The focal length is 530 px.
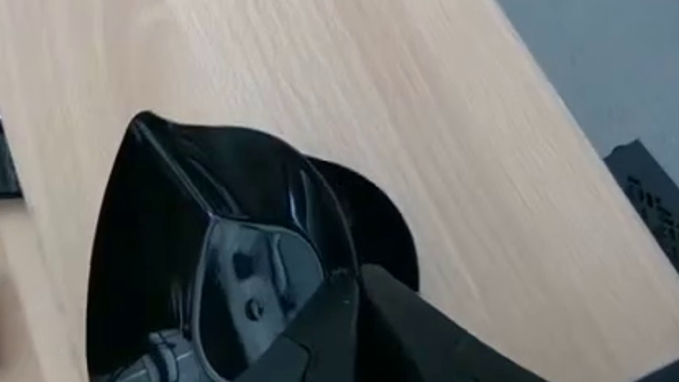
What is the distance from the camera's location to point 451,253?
18.6cm

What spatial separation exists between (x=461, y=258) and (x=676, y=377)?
0.234 feet

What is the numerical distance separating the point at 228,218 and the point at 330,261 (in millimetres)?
26

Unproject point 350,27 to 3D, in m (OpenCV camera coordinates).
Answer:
(0.004, -0.066, 0.218)

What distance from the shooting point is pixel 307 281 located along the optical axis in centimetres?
12.1

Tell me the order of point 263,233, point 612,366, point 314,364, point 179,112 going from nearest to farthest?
point 314,364 → point 263,233 → point 612,366 → point 179,112

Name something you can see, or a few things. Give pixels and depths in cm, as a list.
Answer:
- dish (215,233): 12.4 cm

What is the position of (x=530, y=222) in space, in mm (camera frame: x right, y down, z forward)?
(65, 11, 188)

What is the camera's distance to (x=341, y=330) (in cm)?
7.8

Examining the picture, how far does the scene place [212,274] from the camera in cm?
12.3

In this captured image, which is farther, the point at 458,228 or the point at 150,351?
the point at 458,228

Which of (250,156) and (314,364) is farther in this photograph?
(250,156)

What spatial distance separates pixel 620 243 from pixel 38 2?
255 millimetres

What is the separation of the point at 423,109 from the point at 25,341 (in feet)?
0.983

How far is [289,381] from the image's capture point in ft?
0.204

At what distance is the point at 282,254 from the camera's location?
4.86 inches

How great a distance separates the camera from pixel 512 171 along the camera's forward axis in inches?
7.63

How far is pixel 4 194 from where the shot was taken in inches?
14.01
